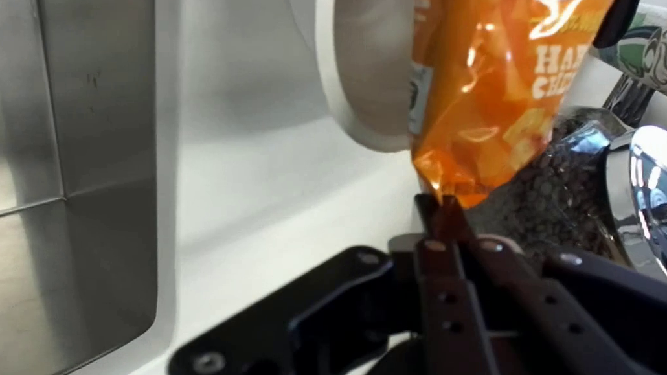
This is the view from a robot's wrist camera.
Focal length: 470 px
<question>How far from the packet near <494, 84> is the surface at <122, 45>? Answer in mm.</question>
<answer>approximately 159 millimeters</answer>
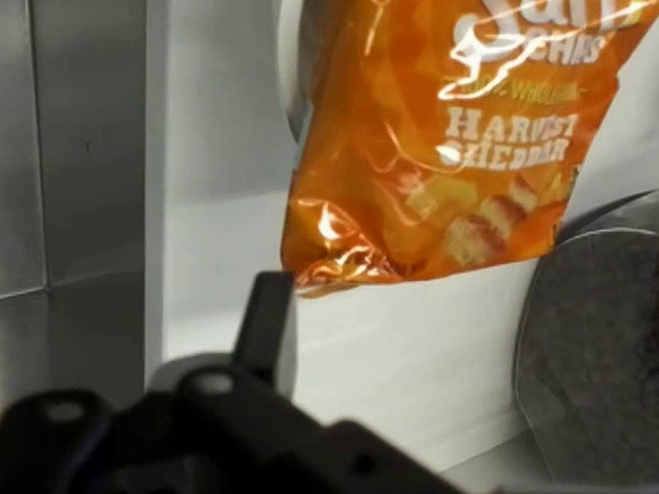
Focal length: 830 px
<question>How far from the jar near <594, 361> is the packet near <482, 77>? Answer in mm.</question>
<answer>approximately 247 millimeters</answer>
